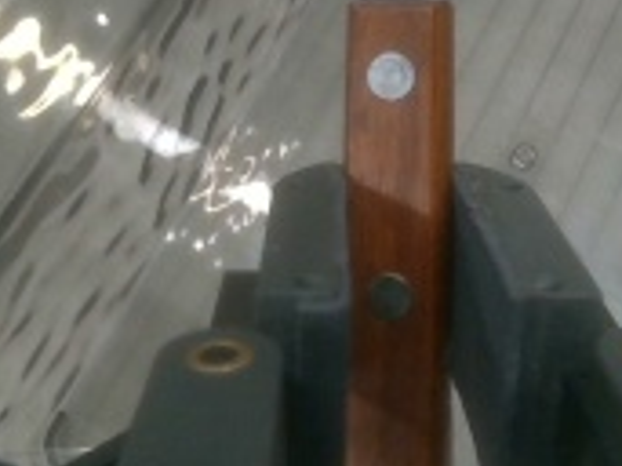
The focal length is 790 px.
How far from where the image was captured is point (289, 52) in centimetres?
22.5

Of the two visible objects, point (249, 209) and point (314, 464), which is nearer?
point (314, 464)

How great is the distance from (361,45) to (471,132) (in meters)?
0.14

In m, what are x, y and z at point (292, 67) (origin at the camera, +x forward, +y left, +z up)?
(0.224, 0.005, 0.048)

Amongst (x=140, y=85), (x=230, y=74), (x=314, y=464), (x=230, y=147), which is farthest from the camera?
(x=230, y=147)

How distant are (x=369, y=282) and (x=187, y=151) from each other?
0.12 meters

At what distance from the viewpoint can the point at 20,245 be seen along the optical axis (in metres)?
0.15

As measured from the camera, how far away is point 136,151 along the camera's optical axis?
0.561 ft

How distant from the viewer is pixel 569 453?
7.2cm

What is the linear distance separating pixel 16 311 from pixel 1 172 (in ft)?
0.17

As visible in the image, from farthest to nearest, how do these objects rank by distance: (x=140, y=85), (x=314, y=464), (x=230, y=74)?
(x=230, y=74) > (x=140, y=85) > (x=314, y=464)

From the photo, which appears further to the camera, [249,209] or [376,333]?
[249,209]

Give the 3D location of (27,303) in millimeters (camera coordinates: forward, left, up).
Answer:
(159, 56, -14)

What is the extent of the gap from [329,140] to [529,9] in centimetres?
6.9

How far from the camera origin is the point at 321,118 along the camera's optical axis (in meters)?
0.22

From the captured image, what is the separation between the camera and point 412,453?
85 millimetres

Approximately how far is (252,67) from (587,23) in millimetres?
96

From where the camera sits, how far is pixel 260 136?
21.9cm

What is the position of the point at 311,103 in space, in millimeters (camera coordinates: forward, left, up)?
(221, 0, 37)

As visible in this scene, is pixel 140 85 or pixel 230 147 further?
pixel 230 147

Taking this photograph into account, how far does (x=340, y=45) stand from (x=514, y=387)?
0.17m

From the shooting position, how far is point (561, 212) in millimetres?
207

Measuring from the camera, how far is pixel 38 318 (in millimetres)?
167
